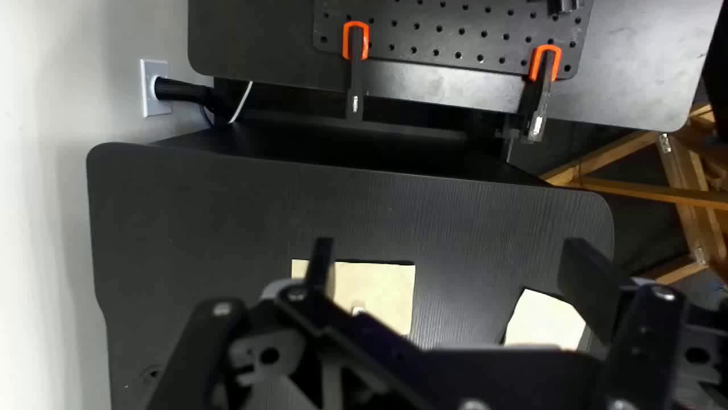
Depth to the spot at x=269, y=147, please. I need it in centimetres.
63.3 centimetres
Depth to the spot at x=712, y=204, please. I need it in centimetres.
101.4 centimetres
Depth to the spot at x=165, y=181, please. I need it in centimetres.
52.8 centimetres
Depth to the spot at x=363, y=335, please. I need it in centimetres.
9.1 centimetres
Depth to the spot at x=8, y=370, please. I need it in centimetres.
48.7 centimetres
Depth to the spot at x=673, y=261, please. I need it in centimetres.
142.7 centimetres
